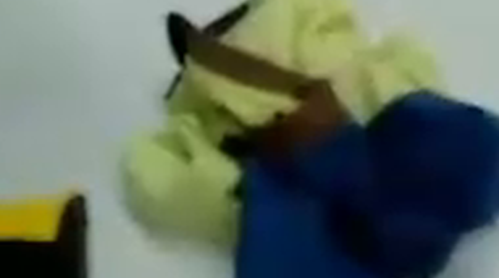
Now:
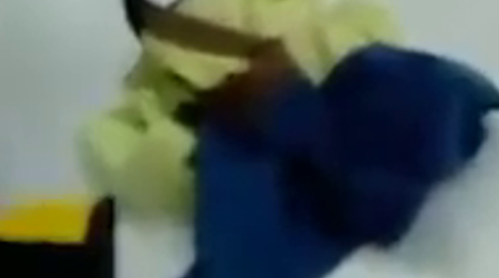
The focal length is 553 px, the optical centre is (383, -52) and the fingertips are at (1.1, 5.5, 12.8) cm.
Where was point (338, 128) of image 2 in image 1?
[379, 171]
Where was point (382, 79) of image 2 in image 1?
[425, 128]
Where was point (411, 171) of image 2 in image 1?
[447, 218]
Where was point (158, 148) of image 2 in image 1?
[203, 179]
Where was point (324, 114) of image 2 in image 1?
[366, 156]
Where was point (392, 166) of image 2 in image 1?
[429, 211]
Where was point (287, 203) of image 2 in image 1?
[325, 239]
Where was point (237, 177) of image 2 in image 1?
[277, 210]
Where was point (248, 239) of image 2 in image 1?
[284, 271]
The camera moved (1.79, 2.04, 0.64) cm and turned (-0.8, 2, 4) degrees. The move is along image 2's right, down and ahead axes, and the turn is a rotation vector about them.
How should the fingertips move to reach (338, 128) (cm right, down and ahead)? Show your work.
Same point in image 1: (379, 171)
Lens distortion: too large to triangulate
Depth ≈ 23.5 cm
Right of the camera ≈ -2.0 cm
Down from the camera ≈ 8.0 cm
Offset = (right, down, depth) − fingertips = (-2.0, 8.0, 23.5) − (1.1, 5.5, 12.8) = (-3.1, 2.5, 10.7) cm
Would the fingertips close on that exact spot? no
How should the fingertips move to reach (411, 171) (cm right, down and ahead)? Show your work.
Same point in image 1: (447, 218)
Lens distortion: too large to triangulate
Depth ≈ 21.8 cm
Right of the camera ≈ 1.2 cm
Down from the camera ≈ 9.4 cm
Offset = (right, down, depth) − fingertips = (1.2, 9.4, 21.8) − (1.1, 5.5, 12.8) = (0.1, 3.9, 9.0) cm
Would the fingertips close on that exact spot? no
